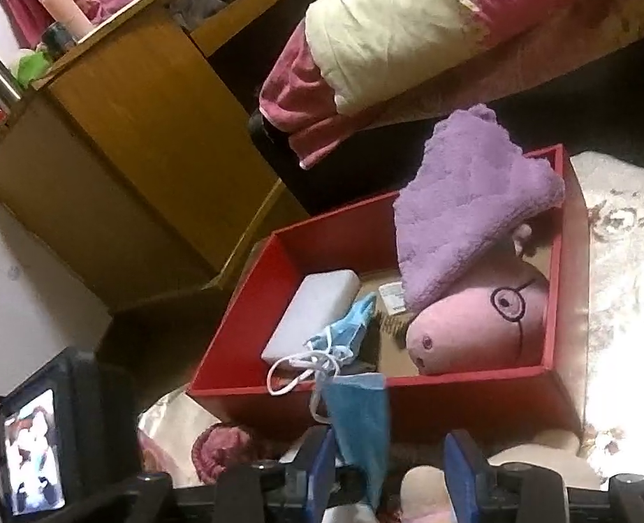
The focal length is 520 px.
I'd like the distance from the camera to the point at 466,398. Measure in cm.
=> 25.3 cm
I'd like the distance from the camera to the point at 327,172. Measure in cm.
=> 61.6 cm
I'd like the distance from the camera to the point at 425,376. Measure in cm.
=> 26.0 cm
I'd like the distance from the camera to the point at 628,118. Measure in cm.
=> 44.6 cm
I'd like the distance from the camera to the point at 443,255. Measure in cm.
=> 27.8 cm
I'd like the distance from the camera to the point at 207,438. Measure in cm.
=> 38.1 cm
